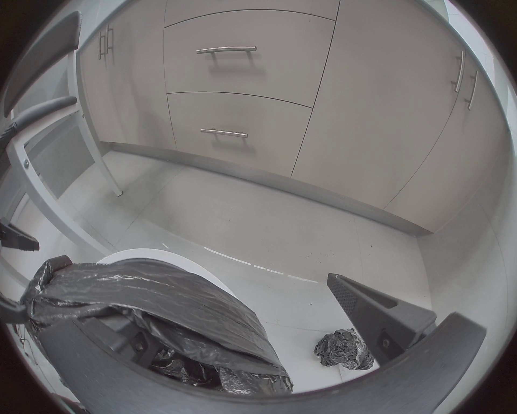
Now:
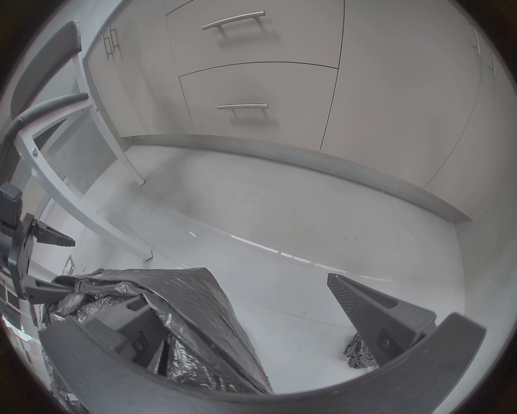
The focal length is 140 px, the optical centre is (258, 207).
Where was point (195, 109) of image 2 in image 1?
[179, 127]
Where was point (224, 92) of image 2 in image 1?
[209, 116]
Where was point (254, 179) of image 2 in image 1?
[230, 198]
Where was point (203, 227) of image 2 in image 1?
[183, 244]
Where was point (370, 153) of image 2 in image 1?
[334, 180]
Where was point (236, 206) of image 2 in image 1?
[213, 224]
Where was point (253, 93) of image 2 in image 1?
[236, 122]
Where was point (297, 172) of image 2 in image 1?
[270, 193]
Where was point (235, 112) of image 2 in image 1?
[217, 136]
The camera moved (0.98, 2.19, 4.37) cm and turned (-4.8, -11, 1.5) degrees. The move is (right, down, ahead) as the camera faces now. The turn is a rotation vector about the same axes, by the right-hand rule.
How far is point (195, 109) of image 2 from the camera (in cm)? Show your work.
In image 1: (179, 127)
Lens distortion: too large to triangulate
Depth by eye ≈ 39.0 cm
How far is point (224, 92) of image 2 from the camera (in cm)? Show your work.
In image 1: (209, 116)
Lens distortion: too large to triangulate
Depth by eye ≈ 31.9 cm
